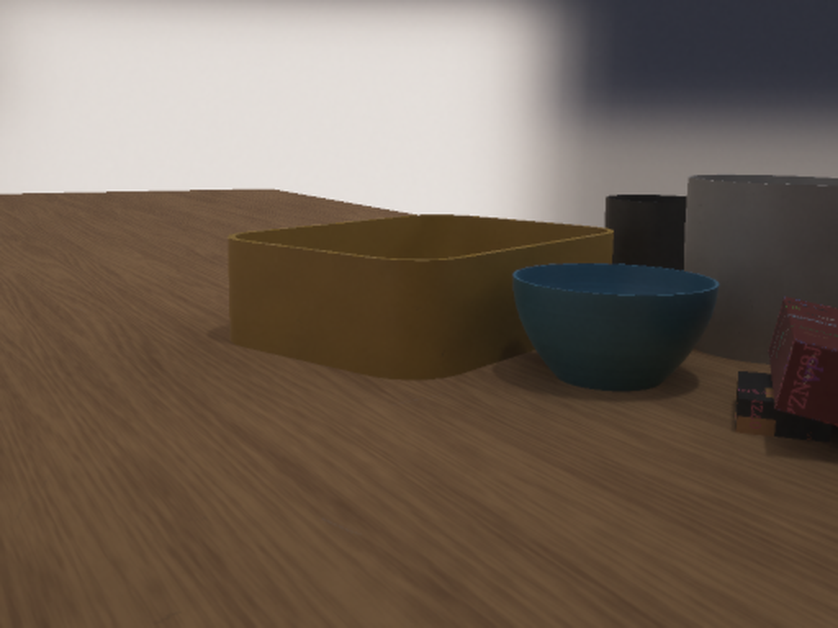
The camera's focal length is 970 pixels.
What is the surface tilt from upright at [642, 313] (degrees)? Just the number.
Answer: 8
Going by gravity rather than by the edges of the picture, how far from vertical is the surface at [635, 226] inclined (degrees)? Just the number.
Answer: 1
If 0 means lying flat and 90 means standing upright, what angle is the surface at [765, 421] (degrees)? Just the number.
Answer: 90
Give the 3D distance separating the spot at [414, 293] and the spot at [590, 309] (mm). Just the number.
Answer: 71
